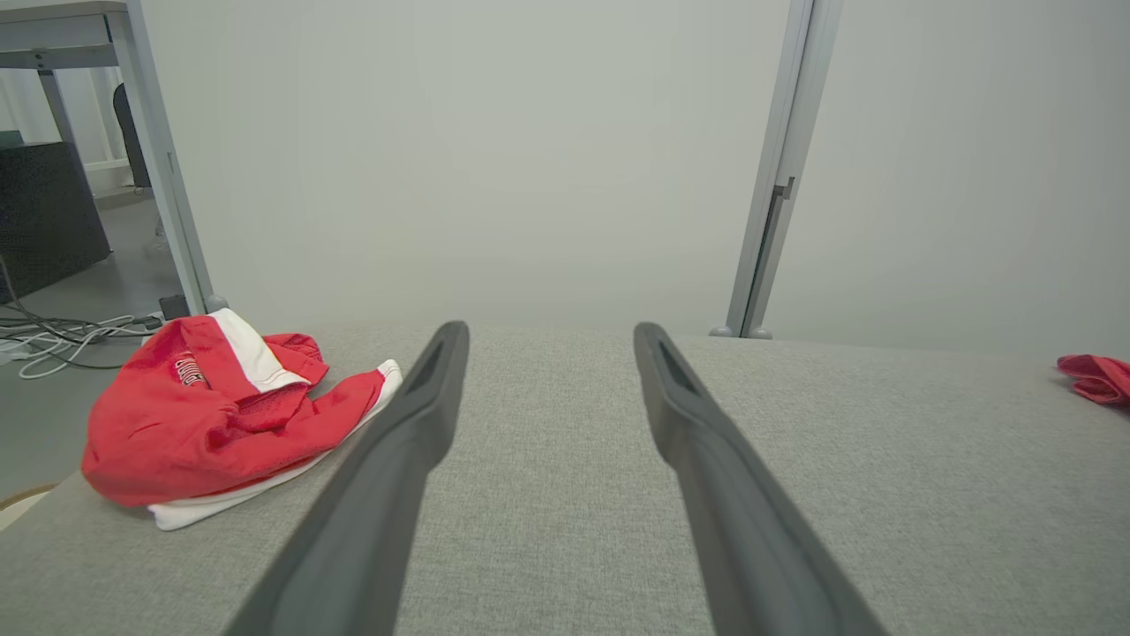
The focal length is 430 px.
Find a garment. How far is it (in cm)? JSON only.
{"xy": [209, 429], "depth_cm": 24.2}
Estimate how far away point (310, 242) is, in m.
0.778
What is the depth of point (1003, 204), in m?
0.647
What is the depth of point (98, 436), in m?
0.248
